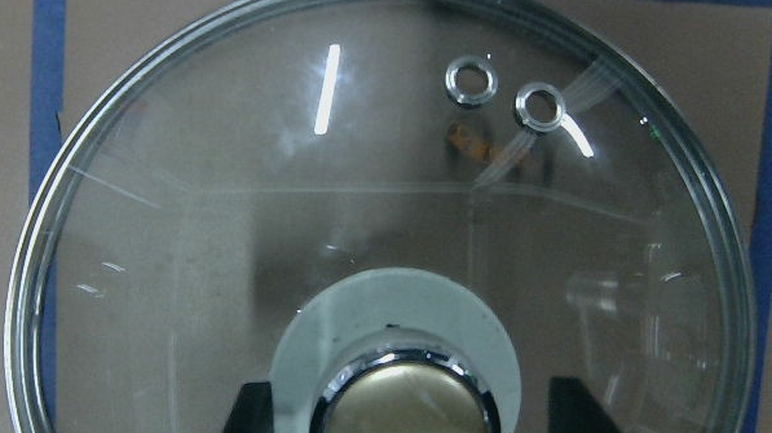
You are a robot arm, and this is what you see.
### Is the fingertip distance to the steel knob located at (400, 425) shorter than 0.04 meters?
yes

